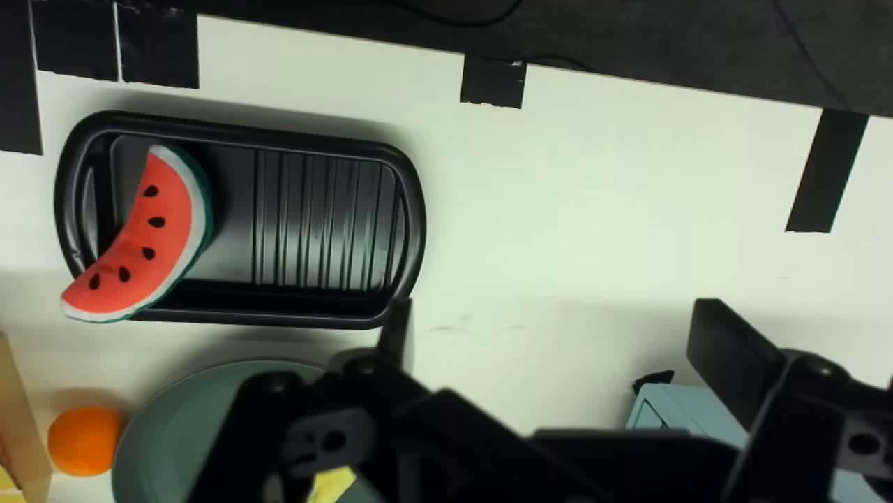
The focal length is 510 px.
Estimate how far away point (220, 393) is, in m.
0.442
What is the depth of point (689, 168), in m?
0.443
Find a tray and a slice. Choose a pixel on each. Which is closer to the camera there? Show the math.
Tray: pixel (321, 217), depth ≈ 40.5 cm
Slice: pixel (150, 241), depth ≈ 34.5 cm
Depths: 34.5 < 40.5
Answer: slice
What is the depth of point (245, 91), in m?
0.367
